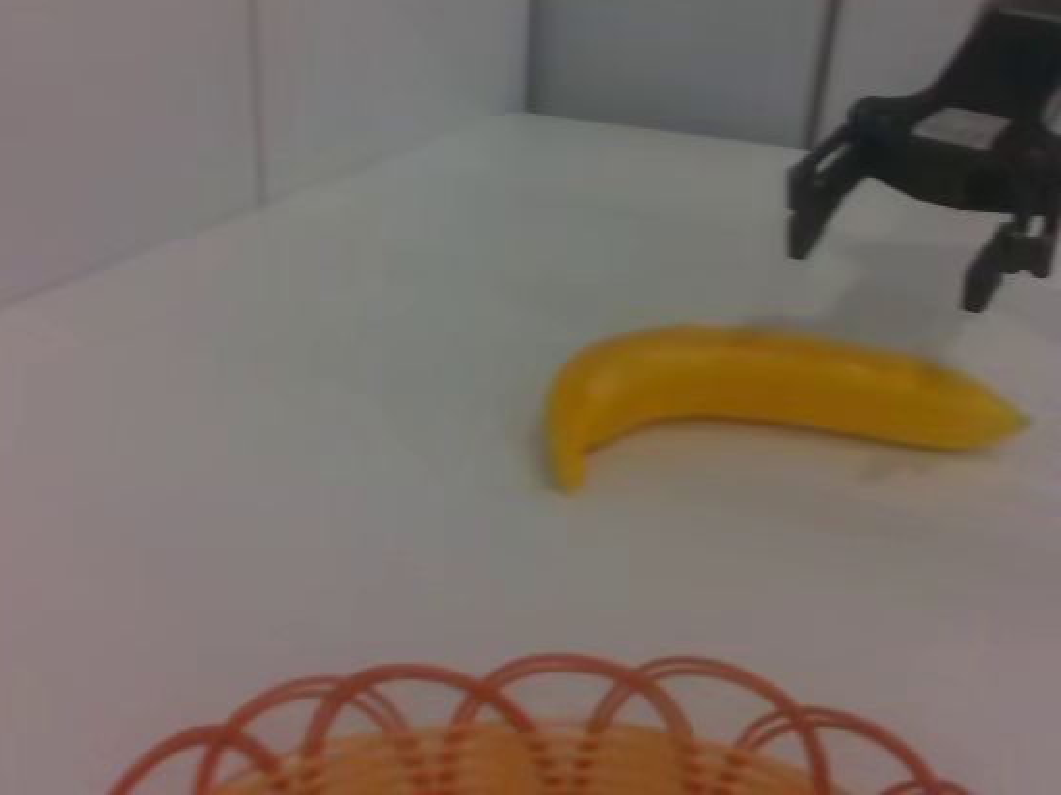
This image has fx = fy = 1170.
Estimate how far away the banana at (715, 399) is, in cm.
49.6
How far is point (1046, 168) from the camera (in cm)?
47.9
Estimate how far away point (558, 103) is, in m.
1.068
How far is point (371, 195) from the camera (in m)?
0.802
